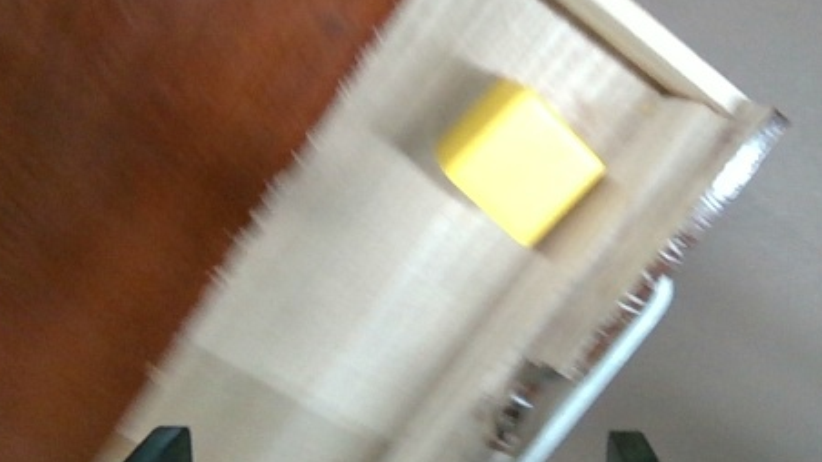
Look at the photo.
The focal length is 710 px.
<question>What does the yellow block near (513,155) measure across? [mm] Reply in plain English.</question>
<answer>In reality, the yellow block near (513,155) is 61 mm wide.</answer>
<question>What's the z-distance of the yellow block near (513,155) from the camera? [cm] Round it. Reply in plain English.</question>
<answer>In this image, the depth of the yellow block near (513,155) is roughly 29 cm.</answer>
